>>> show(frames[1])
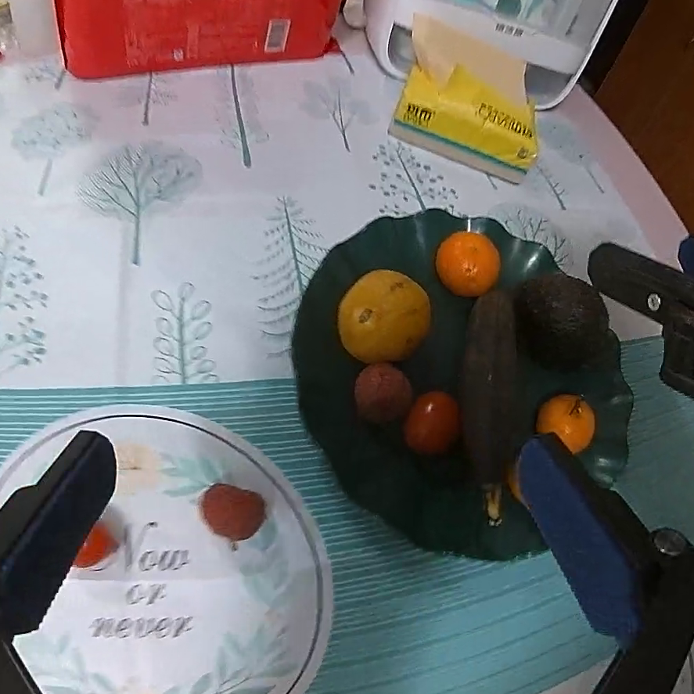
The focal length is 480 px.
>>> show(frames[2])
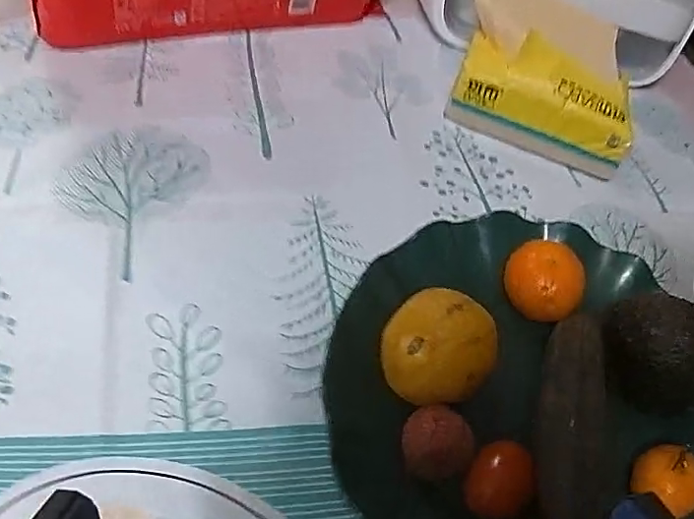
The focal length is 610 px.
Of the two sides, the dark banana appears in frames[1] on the right.
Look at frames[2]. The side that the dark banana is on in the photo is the right.
